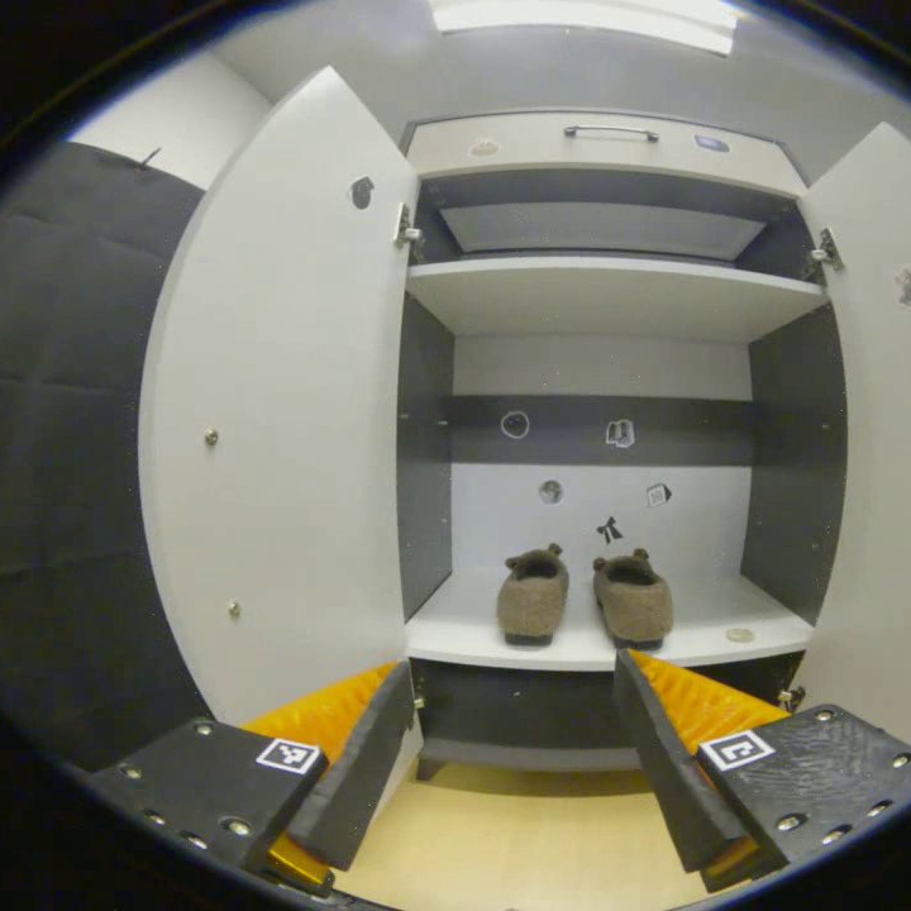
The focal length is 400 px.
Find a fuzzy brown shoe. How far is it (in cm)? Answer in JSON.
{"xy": [534, 586], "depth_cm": 42.6}
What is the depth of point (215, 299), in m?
0.153
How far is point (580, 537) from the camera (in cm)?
65.0
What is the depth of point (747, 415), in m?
0.585
